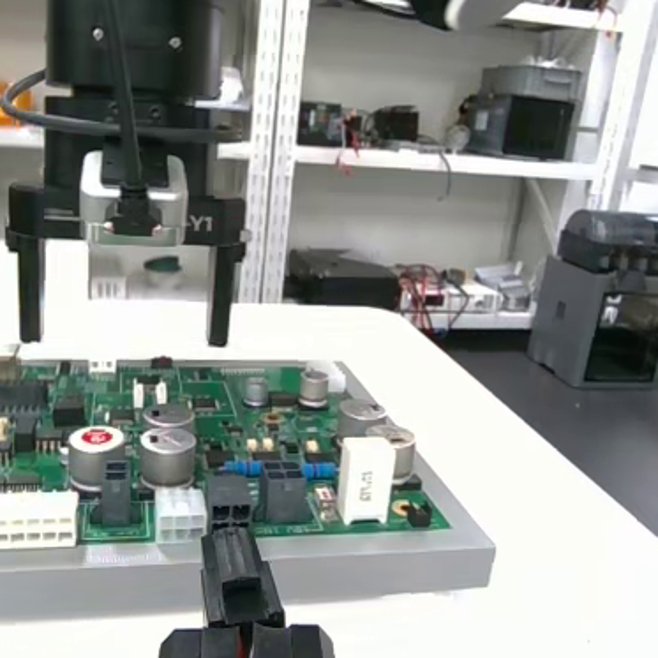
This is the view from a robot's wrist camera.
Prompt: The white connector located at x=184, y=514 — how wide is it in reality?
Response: I'd estimate 0.014 m.

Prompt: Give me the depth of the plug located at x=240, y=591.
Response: Roughly 0.122 m from the viewpoint.

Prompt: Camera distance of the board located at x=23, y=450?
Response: About 0.255 m.

